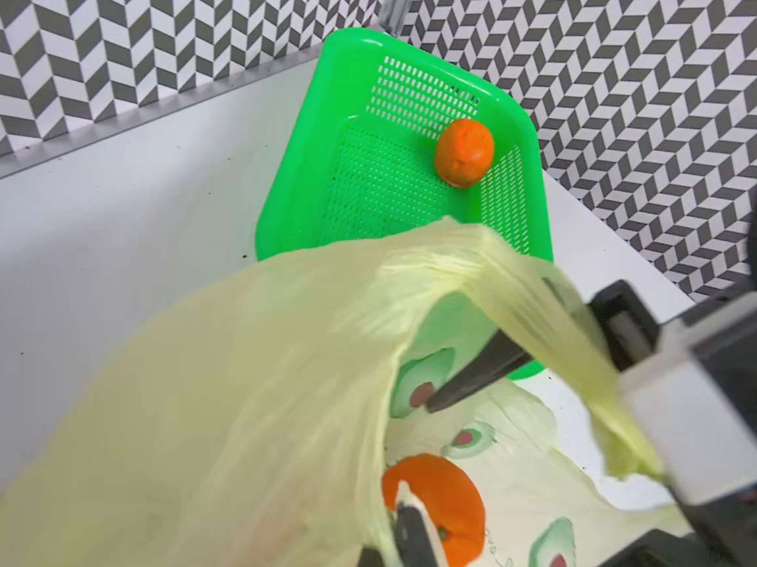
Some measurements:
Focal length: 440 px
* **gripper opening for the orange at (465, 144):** 2.6 inches
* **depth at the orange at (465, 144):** 20.4 inches
